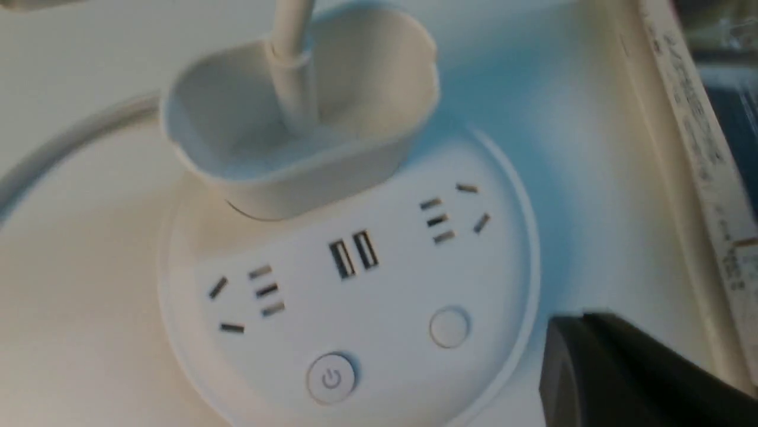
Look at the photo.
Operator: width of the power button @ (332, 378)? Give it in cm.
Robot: 1.6 centimeters
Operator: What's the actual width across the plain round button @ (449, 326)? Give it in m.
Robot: 0.014 meters
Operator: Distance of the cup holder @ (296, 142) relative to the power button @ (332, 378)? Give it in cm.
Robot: 8.6 centimeters
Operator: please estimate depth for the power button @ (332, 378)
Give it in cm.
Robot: 18.7 centimeters
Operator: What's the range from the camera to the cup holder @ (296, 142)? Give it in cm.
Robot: 19.7 centimeters
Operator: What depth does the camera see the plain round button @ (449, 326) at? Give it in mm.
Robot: 193 millimeters
